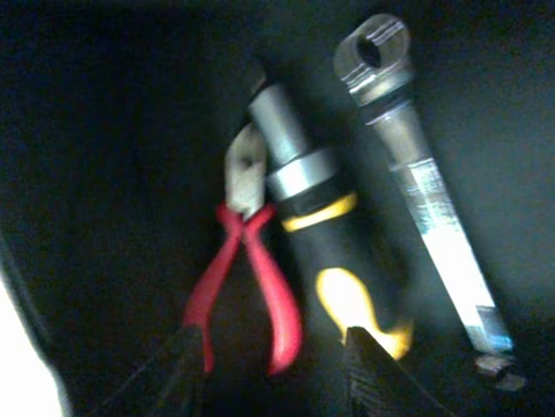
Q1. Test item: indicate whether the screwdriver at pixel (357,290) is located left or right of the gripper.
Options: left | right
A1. right

